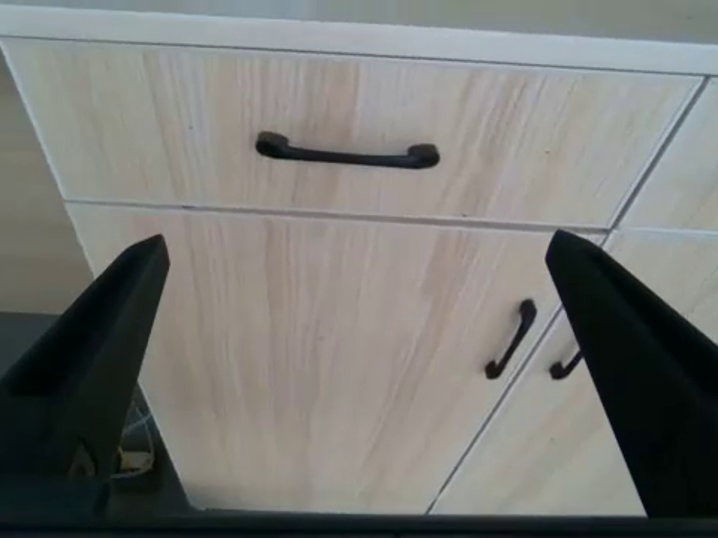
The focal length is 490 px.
(1) How far back from the lens is the surface at <649, 123>?
Solution: 37.0 cm.
(2) What's farther from the viewpoint: the surface at <431, 272> or the surface at <253, 359>?
Solution: The surface at <253, 359>.
(3) Depth of the surface at <27, 338> minus depth of the surface at <446, 419>?
Solution: 36.1 cm.
(4) distance from camera to the surface at <371, 218>?
Solution: 42.4 cm.
(5) the depth at the surface at <482, 339>?
Solution: 59.8 cm.
